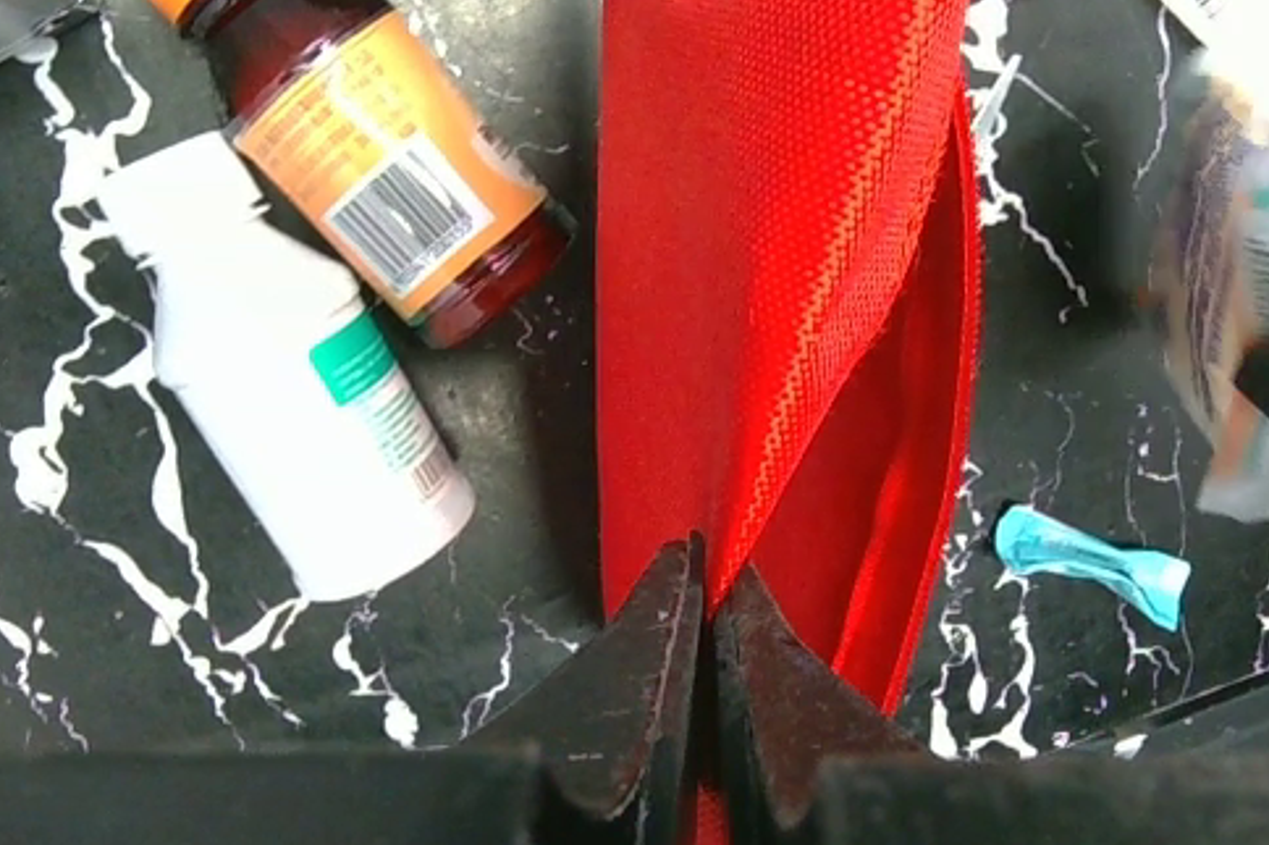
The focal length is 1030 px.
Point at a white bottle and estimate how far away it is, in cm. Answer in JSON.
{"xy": [276, 360], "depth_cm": 20.8}
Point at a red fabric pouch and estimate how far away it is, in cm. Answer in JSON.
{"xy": [787, 195], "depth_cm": 11.4}
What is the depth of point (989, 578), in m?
0.329
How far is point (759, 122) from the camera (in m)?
0.118
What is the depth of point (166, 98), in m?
0.226
